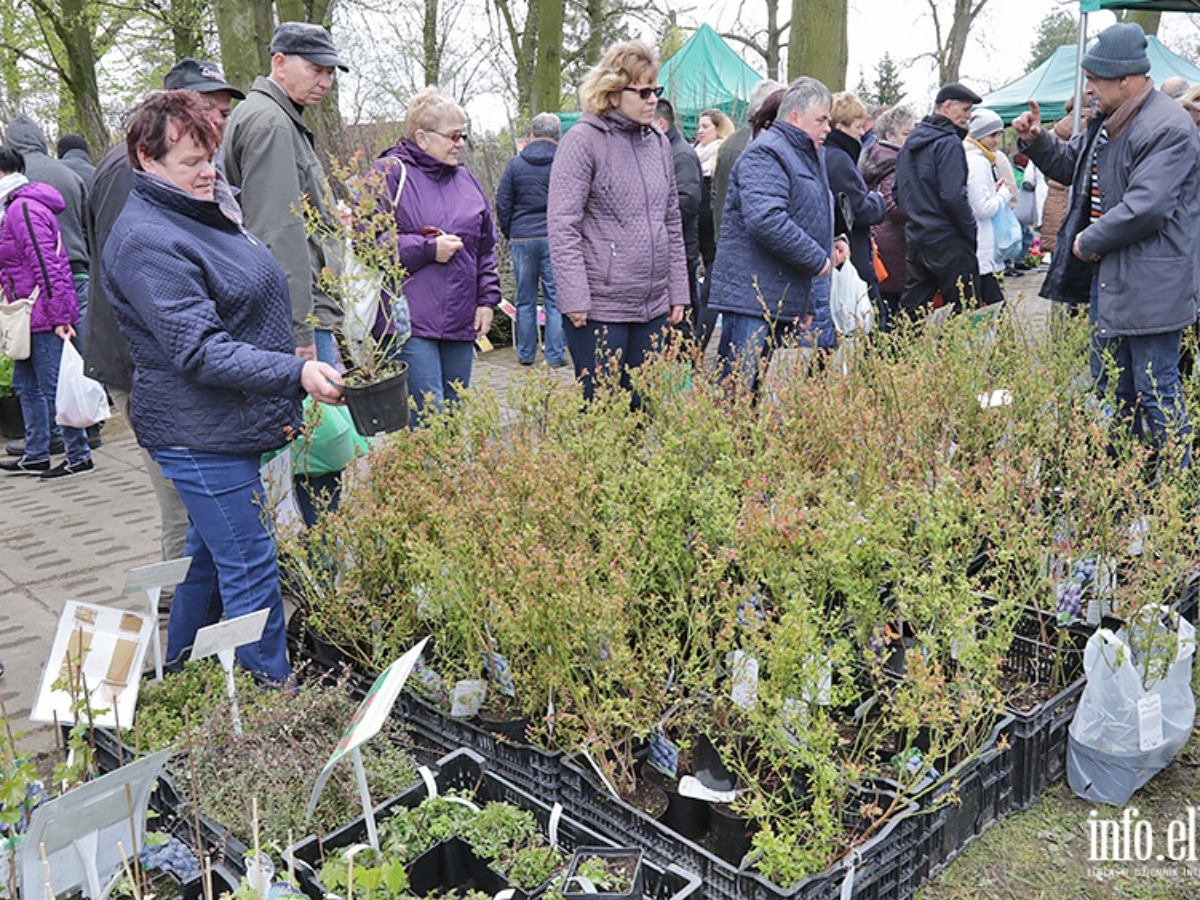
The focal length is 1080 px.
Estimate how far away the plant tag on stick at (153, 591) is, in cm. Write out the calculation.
Opposite edges: (187, 557), (157, 679)
True size ≈ 31.3 cm
Apparent size = √((187 - 157)² + (679 - 557)²) = 126 px
Depth = focal length × true size / apparent size = 1080 × 31.3 / 126 = 268.3 cm
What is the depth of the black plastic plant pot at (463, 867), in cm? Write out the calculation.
Opposite edges: (408, 882), (506, 881)
True size ≈ 20.0 cm
Apparent size = √((506 - 408)² + (882 - 881)²) = 98 px
Depth = focal length × true size / apparent size = 1080 × 20.0 / 98 = 220.4 cm
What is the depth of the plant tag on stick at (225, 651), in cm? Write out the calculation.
Opposite edges: (264, 608), (236, 735)
True size ≈ 29.8 cm
Apparent size = √((264 - 236)² + (735 - 608)²) = 130 px
Depth = focal length × true size / apparent size = 1080 × 29.8 / 130 = 247.6 cm
